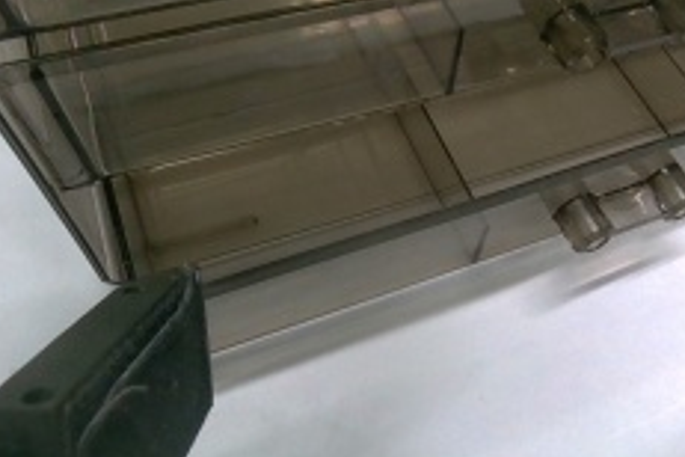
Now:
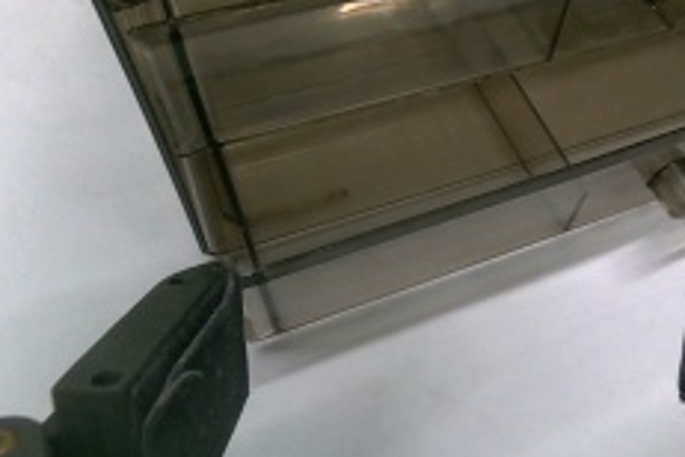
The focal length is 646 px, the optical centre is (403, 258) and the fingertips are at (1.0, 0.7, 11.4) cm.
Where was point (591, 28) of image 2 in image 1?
[504, 59]
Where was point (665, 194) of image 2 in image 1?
[569, 228]
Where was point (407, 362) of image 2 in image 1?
[309, 394]
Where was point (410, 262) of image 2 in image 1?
[313, 293]
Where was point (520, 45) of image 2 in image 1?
[424, 78]
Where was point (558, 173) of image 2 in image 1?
[468, 204]
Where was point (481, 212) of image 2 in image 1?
[391, 241]
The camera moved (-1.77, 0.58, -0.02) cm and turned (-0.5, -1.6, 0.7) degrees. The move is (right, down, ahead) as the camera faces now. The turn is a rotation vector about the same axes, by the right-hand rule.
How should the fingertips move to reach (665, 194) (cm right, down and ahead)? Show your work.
Same point in image 1: (569, 228)
Lens distortion: small
With the camera's turn undone = (569, 228) rotated by (0.5, 1.6, -0.7) degrees = (588, 220)
Parallax in x = 588 - 665 = -77 px
Pixels from centre = 588 - 403 = 185 px
Depth = (focal length × move right - pixels from centre × move ahead) / parallax = (646 × (-1.77) - 185 × (-0.02)) / (-77) = (-1143.42 - (-3.7)) / (-77) = -1139.72 / (-77) = 14.8 cm
Right of the camera = (x - centre x) × depth / focal length = (665 - 403) × 14.8 / 646 = 6.0 cm
Down from the camera = (y - centre y) × depth / focal length = (194 - 258) × 14.8 / 646 = -1.5 cm
Offset = (right, down, depth) - fingertips = (6.0, -1.5, 14.8) - (1.0, 0.7, 11.4) = (5.0, -2.2, 3.4) cm
Between the fingers? no
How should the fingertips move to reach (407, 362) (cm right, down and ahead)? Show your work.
Same point in image 1: (309, 394)
Lens distortion: small
With the camera's turn undone = (309, 394) rotated by (0.5, 1.6, -0.7) degrees = (329, 389)
Parallax in x = 329 - 407 = -78 px
Pixels from centre = 329 - 403 = -74 px
Depth = (focal length × move right - pixels from centre × move ahead) / parallax = (646 × (-1.77) - (-74) × (-0.02)) / (-78) = (-1143.42 - 1.48) / (-78) = -1144.9 / (-78) = 14.7 cm
Right of the camera = (x - centre x) × depth / focal length = (407 - 403) × 14.7 / 646 = 0.1 cm
Down from the camera = (y - centre y) × depth / focal length = (362 - 258) × 14.7 / 646 = 2.4 cm
Offset = (right, down, depth) - fingertips = (0.1, 2.4, 14.7) - (1.0, 0.7, 11.4) = (-0.9, 1.7, 3.3) cm
Between the fingers? no
